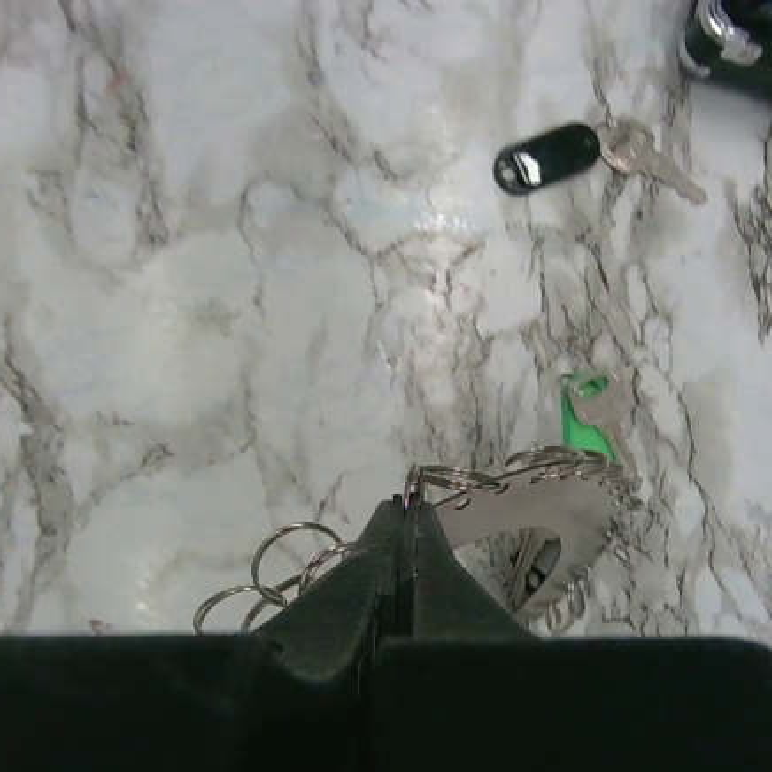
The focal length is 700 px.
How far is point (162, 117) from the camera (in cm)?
28.5
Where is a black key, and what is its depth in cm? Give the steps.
Position in the image: (532, 163)
Endpoints: (494, 178), (597, 139)
Size in pixels = √((597 − 494)² + (178 − 139)²) = 110 px
Real size ≈ 4.9 cm
Depth = focal length × real size / size in pixels = 700 × 4.9 / 110 = 31.2 cm
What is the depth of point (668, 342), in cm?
30.1
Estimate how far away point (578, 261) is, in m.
0.300
